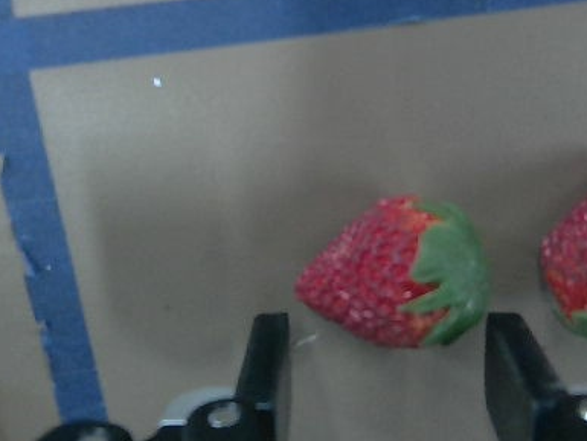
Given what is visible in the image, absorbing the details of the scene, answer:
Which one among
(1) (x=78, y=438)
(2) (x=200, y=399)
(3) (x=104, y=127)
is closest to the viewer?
(1) (x=78, y=438)

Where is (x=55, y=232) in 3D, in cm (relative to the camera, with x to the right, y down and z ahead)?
(-4.8, 0.2, 14.8)

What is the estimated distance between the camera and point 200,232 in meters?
0.152

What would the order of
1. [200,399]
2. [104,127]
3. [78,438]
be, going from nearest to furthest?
[78,438], [104,127], [200,399]

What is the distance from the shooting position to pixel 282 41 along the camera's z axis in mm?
141

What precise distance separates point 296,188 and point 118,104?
40mm

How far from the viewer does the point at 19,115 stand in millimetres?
139

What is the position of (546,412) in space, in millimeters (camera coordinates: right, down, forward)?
(42, 32, 117)

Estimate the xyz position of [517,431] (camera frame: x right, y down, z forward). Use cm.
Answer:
(4.2, 4.0, 13.5)

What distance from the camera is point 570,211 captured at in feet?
0.502

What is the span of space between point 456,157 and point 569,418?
63mm

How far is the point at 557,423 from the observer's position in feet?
0.363

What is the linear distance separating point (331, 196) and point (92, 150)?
0.050 metres

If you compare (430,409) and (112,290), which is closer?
(112,290)

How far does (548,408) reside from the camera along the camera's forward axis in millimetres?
117

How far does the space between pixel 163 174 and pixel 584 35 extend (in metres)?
0.094

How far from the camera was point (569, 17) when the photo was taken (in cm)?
14.6

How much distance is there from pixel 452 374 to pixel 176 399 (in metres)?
0.065

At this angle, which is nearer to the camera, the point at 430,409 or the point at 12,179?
the point at 12,179

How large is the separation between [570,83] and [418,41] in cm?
3.6

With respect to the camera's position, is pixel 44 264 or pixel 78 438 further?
pixel 44 264

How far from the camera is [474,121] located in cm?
15.1

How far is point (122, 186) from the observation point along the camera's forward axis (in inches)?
5.78
